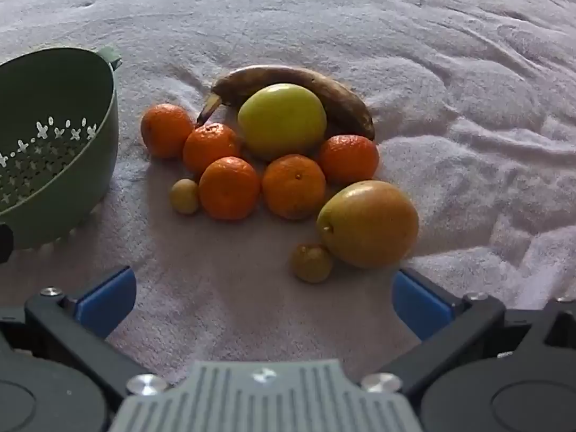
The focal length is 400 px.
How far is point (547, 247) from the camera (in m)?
0.27
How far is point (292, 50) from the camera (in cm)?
42.3
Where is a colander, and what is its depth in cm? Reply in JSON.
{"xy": [21, 152], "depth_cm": 35.3}
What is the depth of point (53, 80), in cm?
34.1
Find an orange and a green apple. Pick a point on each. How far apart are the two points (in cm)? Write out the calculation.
Orange: at (293, 181), depth: about 28.0 cm
Green apple: at (284, 118), depth: about 30.8 cm
Offset in the image plane: about 4.8 cm
Depth offset = 30.8 - 28.0 = 2.8 cm
Total distance = sqrt(offset in the image plane^2 + depth offset^2) = sqrt(4.8^2 + 2.8^2) = 5.6 cm
